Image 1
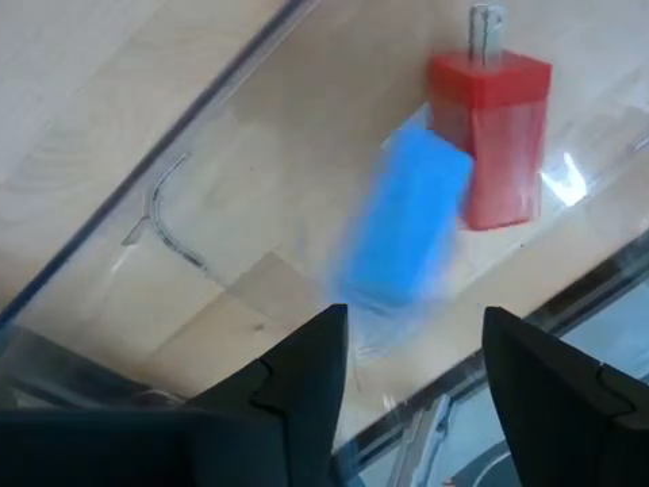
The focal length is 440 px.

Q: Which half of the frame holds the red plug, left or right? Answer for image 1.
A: right
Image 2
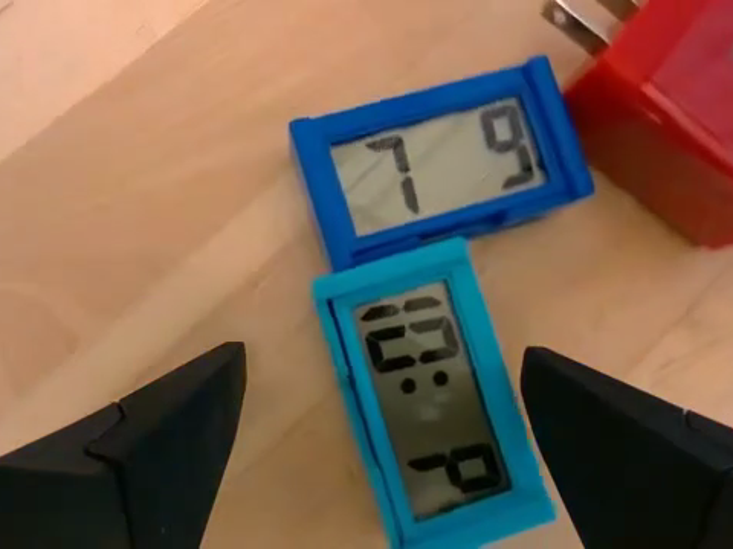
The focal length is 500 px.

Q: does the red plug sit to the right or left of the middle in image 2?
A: right
